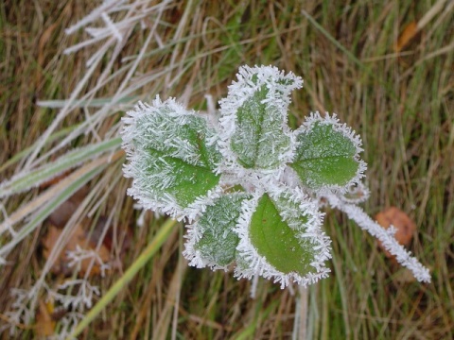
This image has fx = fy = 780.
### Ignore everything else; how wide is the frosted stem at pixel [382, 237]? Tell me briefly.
About 0.6 cm.

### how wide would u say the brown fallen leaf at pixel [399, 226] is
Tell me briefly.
Somewhere near 2.0 cm.

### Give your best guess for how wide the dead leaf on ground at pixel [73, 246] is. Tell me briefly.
Around 3.5 cm, I'd say.

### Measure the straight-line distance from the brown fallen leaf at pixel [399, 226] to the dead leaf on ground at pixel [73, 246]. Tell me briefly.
16.7 cm or so.

